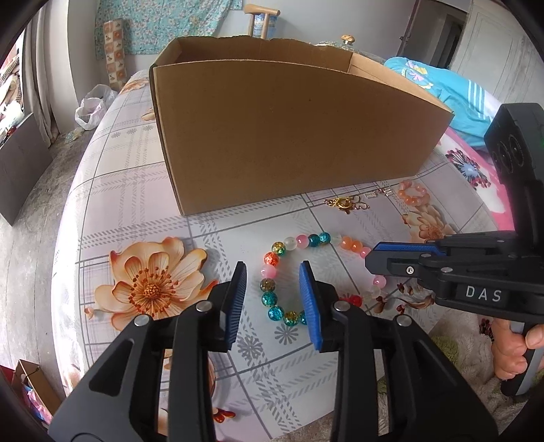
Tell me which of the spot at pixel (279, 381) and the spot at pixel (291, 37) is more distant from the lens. the spot at pixel (291, 37)
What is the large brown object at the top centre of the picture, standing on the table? It is a cardboard box.
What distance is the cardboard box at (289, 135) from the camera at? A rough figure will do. 13 centimetres
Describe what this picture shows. A black gripper reaches over a tiled-pattern table decorated with flowers, where a string of colourful beads lies in front of a big brown box, and part of a person's hand is visible at the right.
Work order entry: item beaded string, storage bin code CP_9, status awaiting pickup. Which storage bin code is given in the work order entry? CP_9
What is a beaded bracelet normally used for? It is normally worn around the wrist as jewellery.
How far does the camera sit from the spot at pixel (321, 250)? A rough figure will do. 16 centimetres
